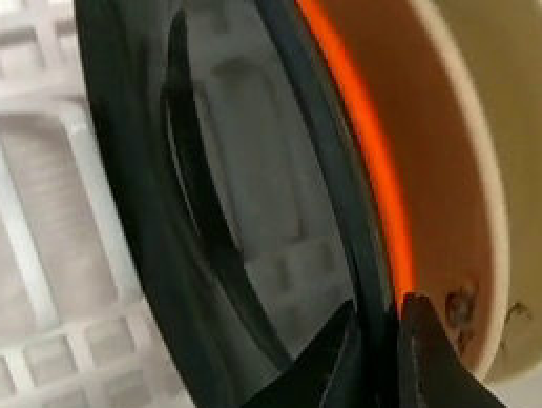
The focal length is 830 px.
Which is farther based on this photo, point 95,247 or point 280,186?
point 95,247

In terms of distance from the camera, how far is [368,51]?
0.588 feet

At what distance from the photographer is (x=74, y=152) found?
0.963 feet

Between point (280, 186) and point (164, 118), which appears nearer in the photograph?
point (280, 186)

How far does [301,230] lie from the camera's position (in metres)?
0.168

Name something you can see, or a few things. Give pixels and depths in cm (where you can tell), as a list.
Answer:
- orange-red plate (370, 139)
- cream plate (528, 150): 19.5 cm
- dark plate (192, 171): 20.7 cm

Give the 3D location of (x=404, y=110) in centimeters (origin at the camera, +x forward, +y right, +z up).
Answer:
(17.9, 2.9, 2.0)

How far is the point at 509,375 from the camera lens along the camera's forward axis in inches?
8.52

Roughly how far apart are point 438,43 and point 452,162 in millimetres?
26

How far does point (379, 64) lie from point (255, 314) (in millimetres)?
64

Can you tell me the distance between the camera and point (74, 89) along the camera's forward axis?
29.1cm

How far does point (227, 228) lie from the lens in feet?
0.654

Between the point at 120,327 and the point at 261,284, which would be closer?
the point at 261,284

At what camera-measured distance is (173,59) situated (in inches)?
7.61

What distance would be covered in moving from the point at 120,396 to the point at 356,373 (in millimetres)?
211

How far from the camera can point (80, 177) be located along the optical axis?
295 millimetres

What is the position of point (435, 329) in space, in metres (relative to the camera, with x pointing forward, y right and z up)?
(0.122, 0.025, -0.019)

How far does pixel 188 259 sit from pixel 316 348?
0.107 metres
